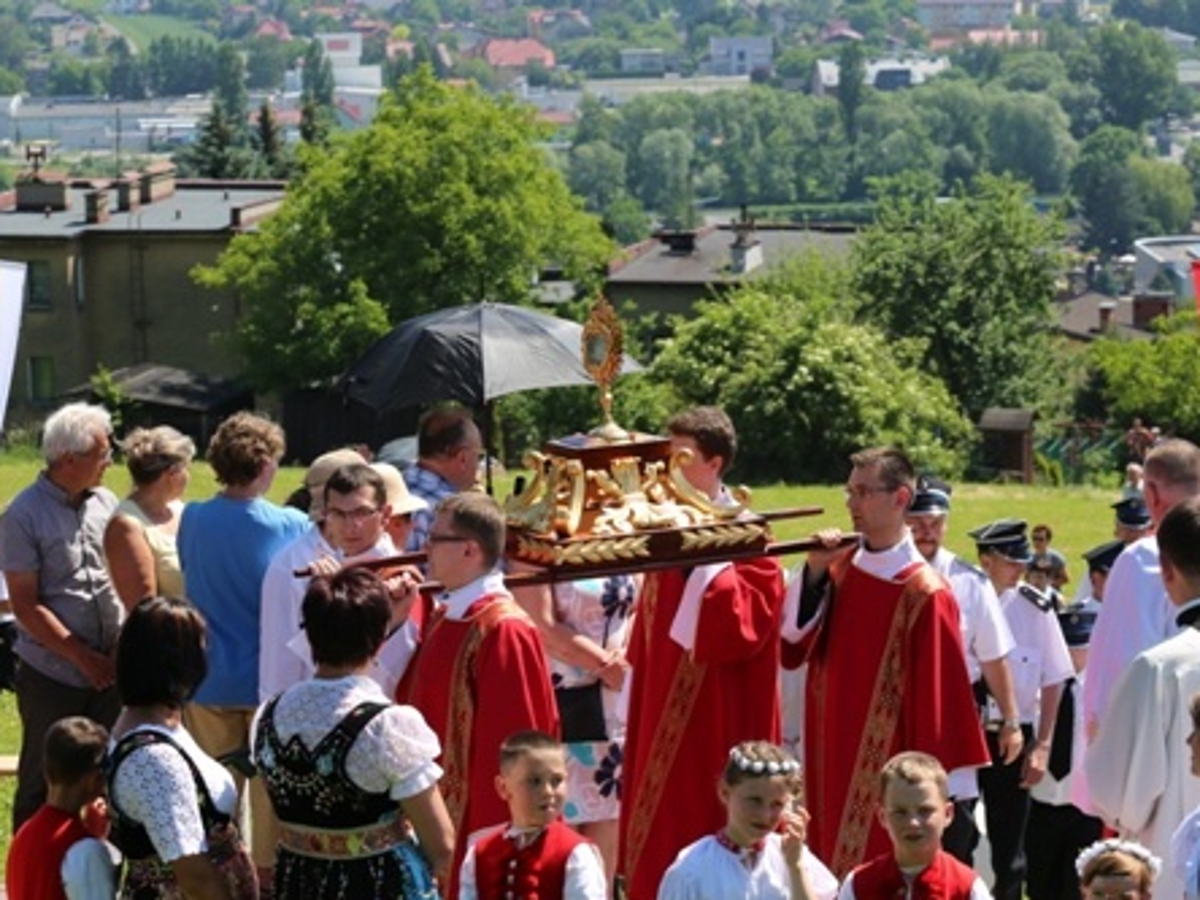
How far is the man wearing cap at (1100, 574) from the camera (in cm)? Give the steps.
Edge pixels: (1120, 541), (1092, 610)
Actual size ≈ 30.2 cm
Apparent size = sqrt((1120 - 1092)^2 + (610 - 541)^2) = 74 px
Focal length ≈ 2970 px
Distance from the camera = focal length * actual size / apparent size = 2970 * 30.2 / 74 = 1212.1 cm
